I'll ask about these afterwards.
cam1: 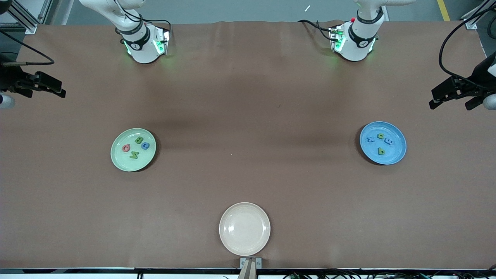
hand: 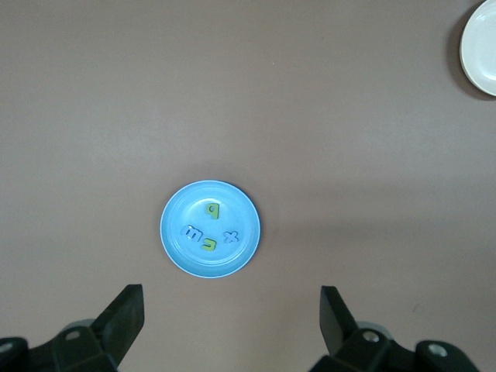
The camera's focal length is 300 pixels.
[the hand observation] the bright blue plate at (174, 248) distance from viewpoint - 0.614 m.
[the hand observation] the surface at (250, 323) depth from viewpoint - 0.643 m.
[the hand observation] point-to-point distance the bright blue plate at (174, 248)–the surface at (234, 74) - 0.372 m.
